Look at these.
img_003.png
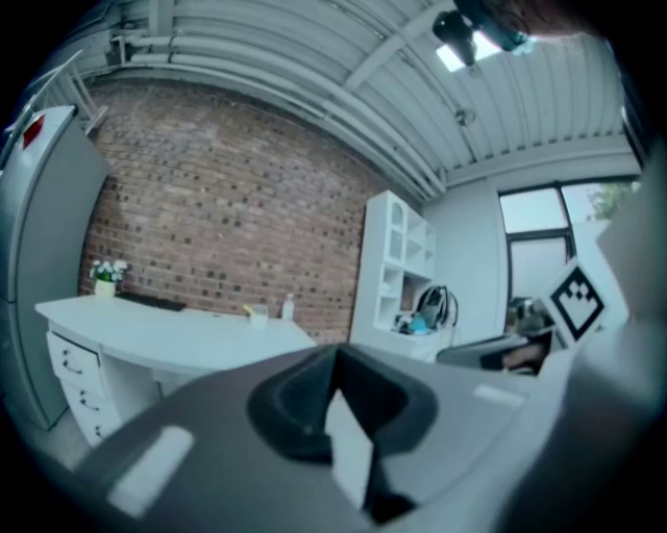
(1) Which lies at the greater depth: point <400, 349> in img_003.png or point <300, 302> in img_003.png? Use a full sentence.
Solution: Of the two, point <400, 349> in img_003.png and point <300, 302> in img_003.png, the farther is point <300, 302> in img_003.png.
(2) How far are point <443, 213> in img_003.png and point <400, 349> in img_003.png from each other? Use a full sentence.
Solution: Going straight from point <443, 213> in img_003.png to point <400, 349> in img_003.png covers 6.4 ft.
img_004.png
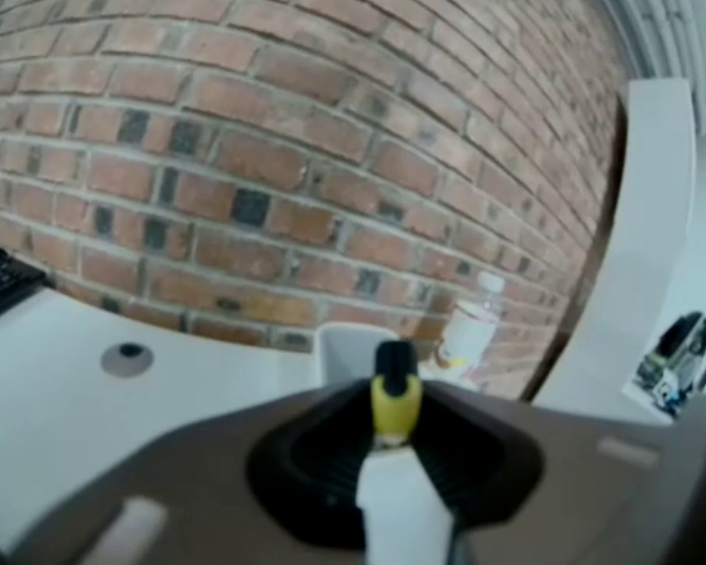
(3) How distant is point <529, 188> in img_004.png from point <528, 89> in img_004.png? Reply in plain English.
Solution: Straight-line distance, point <528, 89> in img_004.png to point <529, 188> in img_004.png: 0.7 ft.
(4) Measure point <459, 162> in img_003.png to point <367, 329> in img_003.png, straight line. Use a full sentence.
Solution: The estimated distance from point <367, 329> in img_003.png to point <459, 162> in img_003.png is 8.4 ft.
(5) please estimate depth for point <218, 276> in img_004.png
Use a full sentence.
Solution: The depth of point <218, 276> in img_004.png is 0.9 ft.
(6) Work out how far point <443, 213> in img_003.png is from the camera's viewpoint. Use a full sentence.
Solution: The estimated depth of point <443, 213> in img_003.png from the camera is 6.2 ft.
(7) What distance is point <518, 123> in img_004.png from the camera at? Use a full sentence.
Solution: From where the picture was taken, point <518, 123> in img_004.png is about 0.9 ft away.
